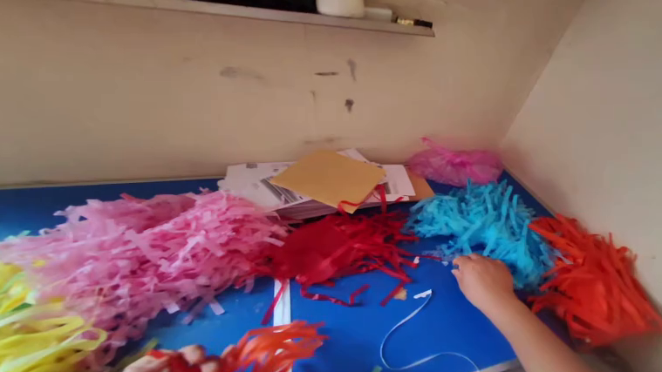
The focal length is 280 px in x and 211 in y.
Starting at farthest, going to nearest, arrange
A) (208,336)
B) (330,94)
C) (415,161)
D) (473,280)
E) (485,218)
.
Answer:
(415,161)
(330,94)
(485,218)
(208,336)
(473,280)

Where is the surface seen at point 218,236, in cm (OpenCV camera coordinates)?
(-15.9, 10.1, 47.6)

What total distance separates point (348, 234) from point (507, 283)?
0.28m

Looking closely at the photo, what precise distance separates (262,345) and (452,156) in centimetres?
55.3

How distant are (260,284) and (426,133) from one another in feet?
1.80

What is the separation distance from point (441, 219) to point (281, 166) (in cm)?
40.6

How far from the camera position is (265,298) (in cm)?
45.6

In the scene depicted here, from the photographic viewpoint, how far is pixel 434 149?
1.950 ft

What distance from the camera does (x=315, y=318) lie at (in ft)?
1.36

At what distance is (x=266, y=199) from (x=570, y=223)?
0.60 meters

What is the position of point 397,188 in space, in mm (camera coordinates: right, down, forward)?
(147, 6, 599)

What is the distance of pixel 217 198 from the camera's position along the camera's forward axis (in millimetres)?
506

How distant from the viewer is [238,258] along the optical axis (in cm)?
49.3

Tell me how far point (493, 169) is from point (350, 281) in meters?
0.49

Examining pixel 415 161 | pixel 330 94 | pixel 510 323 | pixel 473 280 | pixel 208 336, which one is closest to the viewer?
pixel 510 323

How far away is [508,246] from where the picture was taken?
17.02 inches

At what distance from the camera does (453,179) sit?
2.064 ft

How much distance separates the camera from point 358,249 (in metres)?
0.48

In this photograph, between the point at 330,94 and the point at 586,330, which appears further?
the point at 330,94

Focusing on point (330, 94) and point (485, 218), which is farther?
point (330, 94)

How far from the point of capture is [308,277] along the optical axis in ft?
1.53

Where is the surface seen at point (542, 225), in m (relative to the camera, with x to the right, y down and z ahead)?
(0.454, 0.113, 0.497)
